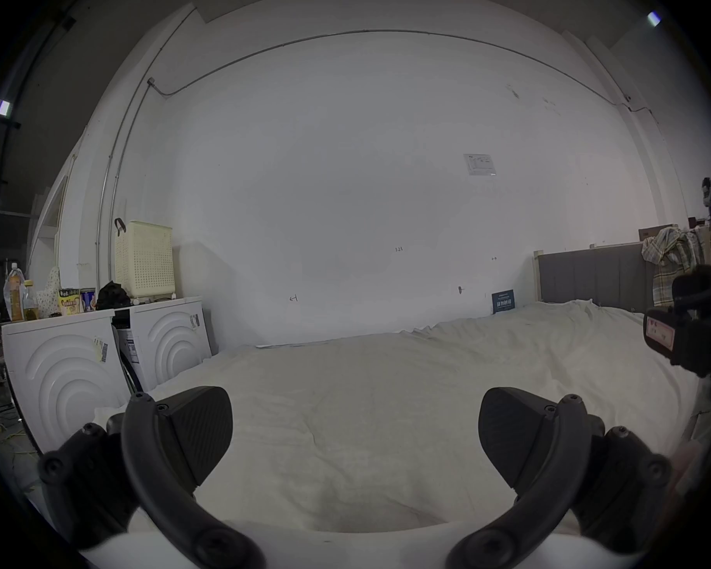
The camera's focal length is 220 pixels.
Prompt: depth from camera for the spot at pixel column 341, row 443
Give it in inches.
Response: about 14.6in

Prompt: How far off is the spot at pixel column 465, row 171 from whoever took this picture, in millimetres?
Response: about 1187mm

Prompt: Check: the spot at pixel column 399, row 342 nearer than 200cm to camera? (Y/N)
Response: Y

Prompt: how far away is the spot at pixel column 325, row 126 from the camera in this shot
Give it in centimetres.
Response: about 121.3cm

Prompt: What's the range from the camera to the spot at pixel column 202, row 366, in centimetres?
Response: about 81.9cm

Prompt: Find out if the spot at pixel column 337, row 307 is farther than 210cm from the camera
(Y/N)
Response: N

